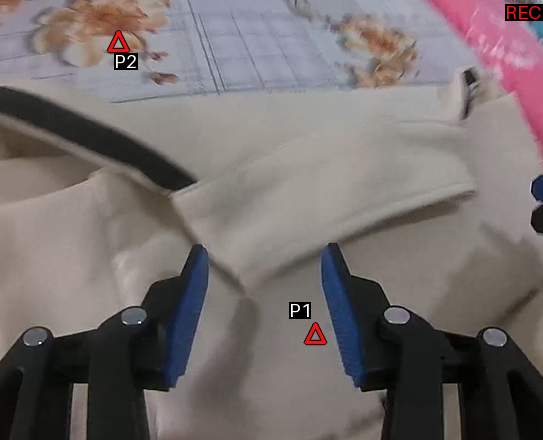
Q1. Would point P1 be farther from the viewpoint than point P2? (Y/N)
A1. N

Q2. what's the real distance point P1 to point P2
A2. 24 centimeters

